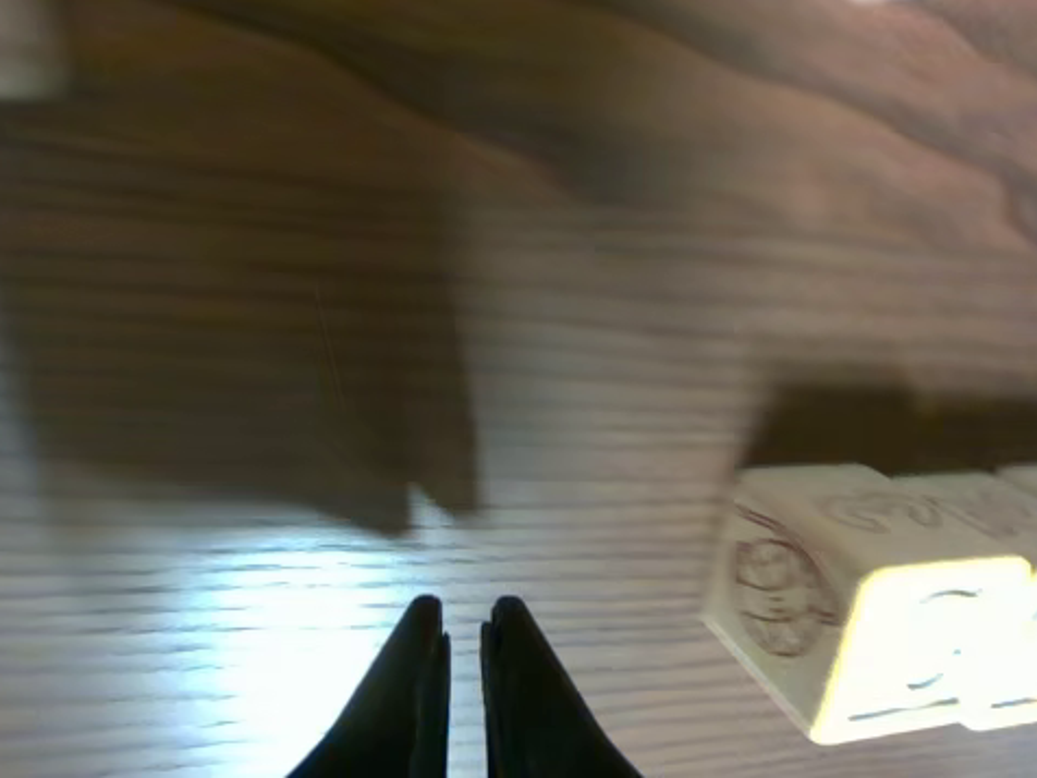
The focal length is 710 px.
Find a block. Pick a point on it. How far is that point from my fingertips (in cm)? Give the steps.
Where the fingertips would meet: pixel (453, 637), depth ≈ 9.5 cm
Block: pixel (863, 667), depth ≈ 9.7 cm
Ahead = object depth - fingertip depth = 9.7 - 9.5 = 0.2 cm
Right of the fingertips ≈ 5.7 cm
Down from the fingertips ≈ 0.5 cm
Straight-line distance = sqrt(ahead^2 + right^2 + down^2) = sqrt(0.2^2 + 5.7^2 + 0.5^2) = 5.7 cm
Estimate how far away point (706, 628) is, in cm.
13.1
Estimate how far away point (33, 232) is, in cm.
8.1
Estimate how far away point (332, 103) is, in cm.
8.4
